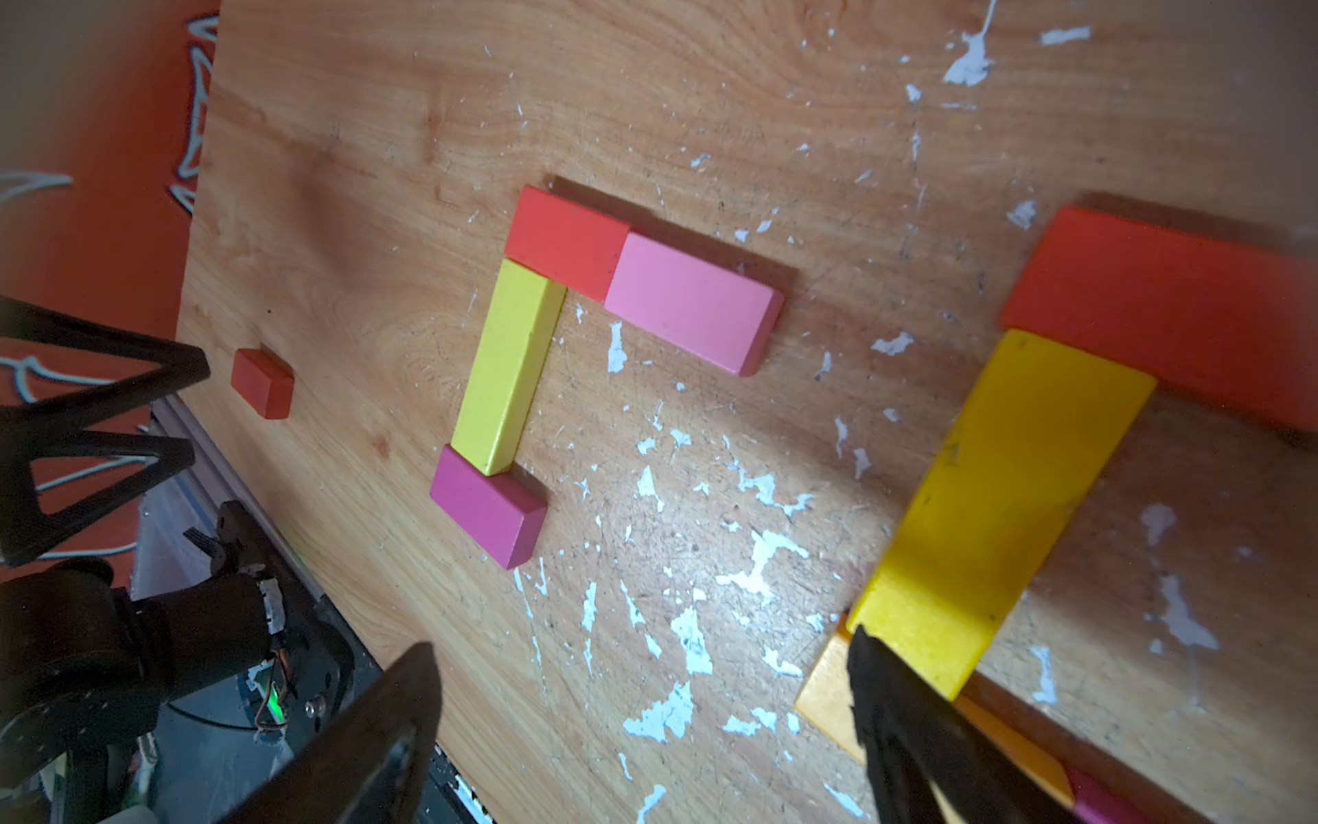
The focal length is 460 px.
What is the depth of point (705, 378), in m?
0.175
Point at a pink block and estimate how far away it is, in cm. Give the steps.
Location: (711, 310)
Opposite edges: (614, 275), (768, 336)
Apparent size = √((768 - 614)² + (336 - 275)²) = 166 px
Physical size ≈ 6.2 cm
Depth = focal length × physical size / apparent size = 460 × 6.2 / 166 = 17.2 cm
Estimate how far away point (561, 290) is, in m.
0.204
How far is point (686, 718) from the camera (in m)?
0.179
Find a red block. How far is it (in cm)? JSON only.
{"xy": [565, 242], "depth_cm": 18.8}
